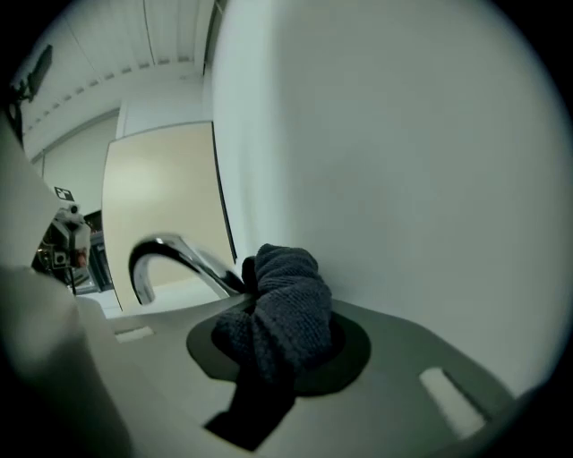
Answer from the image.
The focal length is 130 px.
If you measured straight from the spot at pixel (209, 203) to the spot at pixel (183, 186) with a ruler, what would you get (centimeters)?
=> 21.1
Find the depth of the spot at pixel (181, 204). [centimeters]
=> 75.0
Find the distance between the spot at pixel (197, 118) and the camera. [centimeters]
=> 107.4
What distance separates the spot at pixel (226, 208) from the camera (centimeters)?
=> 84.8
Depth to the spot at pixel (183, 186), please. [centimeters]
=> 76.1
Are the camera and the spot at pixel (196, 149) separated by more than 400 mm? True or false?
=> true
